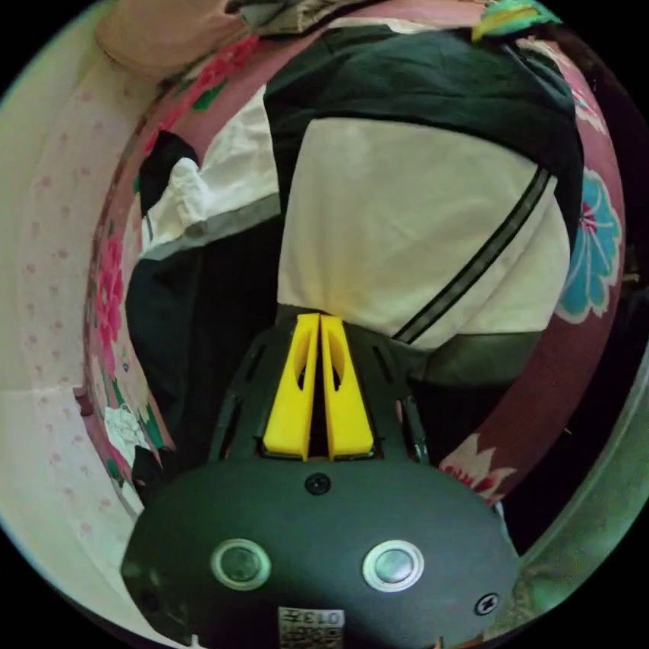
Report the depth value at the point at [231, 178].
A) 48.9 cm
B) 25.3 cm
C) 94.5 cm
B)
distance the point at [231, 178] and the point at [232, 206]
A) 8.1 cm
B) 3.3 cm
C) 5.2 cm
C)
depth from camera for the point at [480, 385]
A) 13.7 cm
B) 2.0 cm
C) 7.2 cm
D) 3.8 cm
A)
Please report the distance between the lens and the point at [232, 206].
A) 77.0 cm
B) 25.4 cm
C) 14.6 cm
D) 44.2 cm
B)
Looking at this photo, would you say the point at [137, 225] is nearer to the camera than the point at [247, 132]?
A) No
B) Yes
A)
The point at [410, 294] vs the point at [205, 225], which is nearer the lens?
A) the point at [205, 225]
B) the point at [410, 294]
B)
I'm wondering how far the point at [410, 294] is from the point at [137, 225].
A) 42.0 cm
B) 79.5 cm
B)
